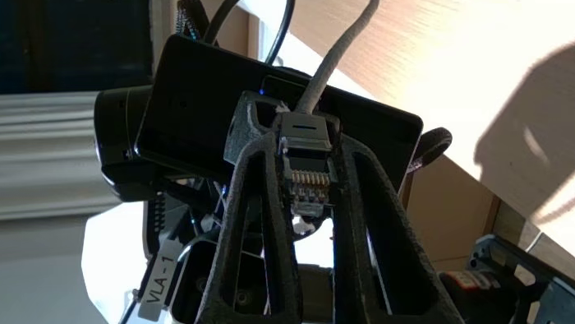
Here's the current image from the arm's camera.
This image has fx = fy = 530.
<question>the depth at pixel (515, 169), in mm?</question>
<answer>The camera is 555mm from pixel (515, 169).</answer>
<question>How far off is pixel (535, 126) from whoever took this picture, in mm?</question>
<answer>The camera is 523mm from pixel (535, 126).</answer>
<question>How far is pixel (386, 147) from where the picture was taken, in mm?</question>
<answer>Close to 226mm.</answer>
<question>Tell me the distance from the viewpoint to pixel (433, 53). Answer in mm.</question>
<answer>Around 678mm.</answer>
